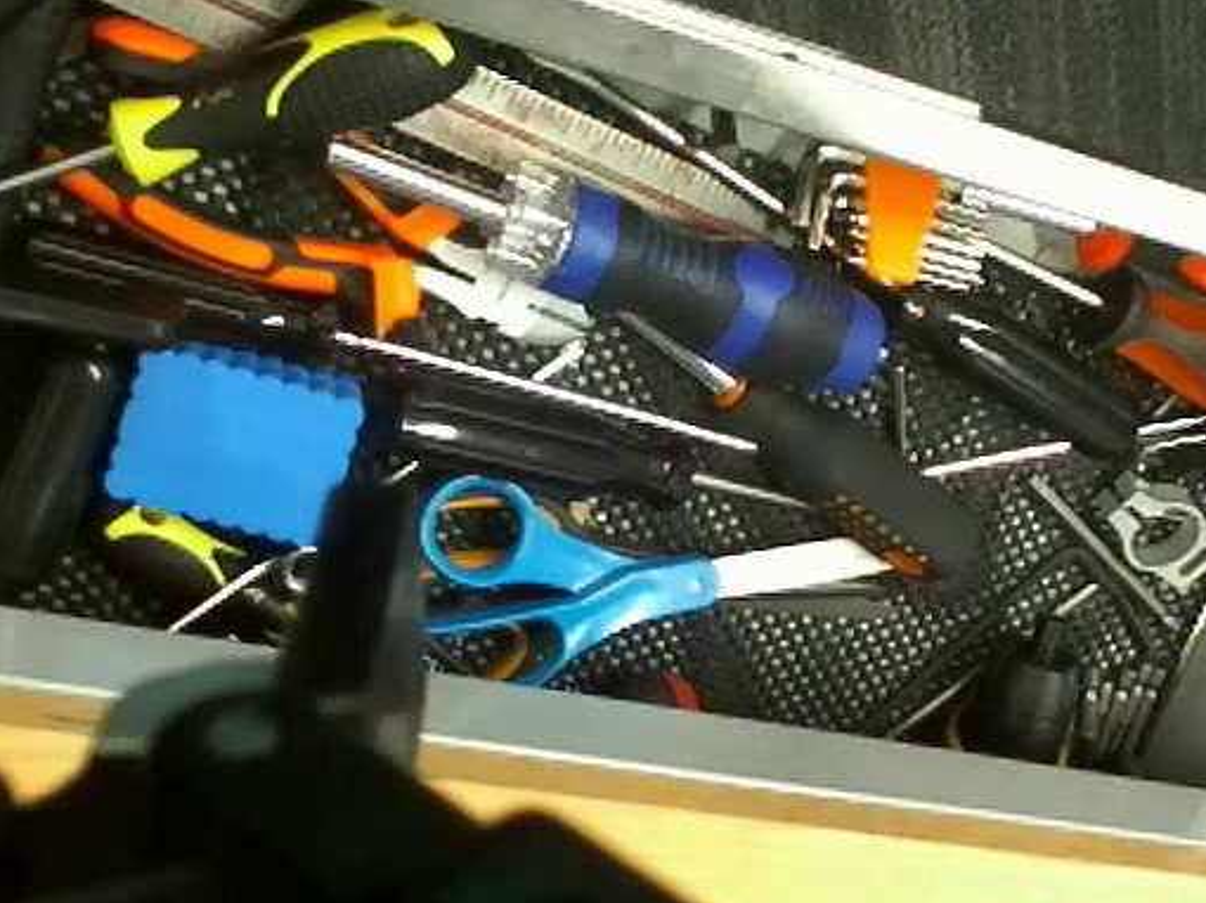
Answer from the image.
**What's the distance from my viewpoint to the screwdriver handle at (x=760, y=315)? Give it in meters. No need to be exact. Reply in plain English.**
Along the camera's viewing axis, the screwdriver handle at (x=760, y=315) is 0.48 m out.

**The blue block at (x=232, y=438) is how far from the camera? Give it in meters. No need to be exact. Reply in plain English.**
The range from the camera to the blue block at (x=232, y=438) is 0.44 m.

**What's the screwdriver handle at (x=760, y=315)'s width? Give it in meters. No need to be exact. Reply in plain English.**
The screwdriver handle at (x=760, y=315) is roughly 0.03 m across.

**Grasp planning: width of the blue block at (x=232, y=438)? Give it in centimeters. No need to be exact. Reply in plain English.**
The blue block at (x=232, y=438) is roughly 6 cm across.

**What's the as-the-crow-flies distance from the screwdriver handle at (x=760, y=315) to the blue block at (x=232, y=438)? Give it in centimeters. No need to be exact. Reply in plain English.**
The screwdriver handle at (x=760, y=315) and the blue block at (x=232, y=438) sit about 15 cm from each other.

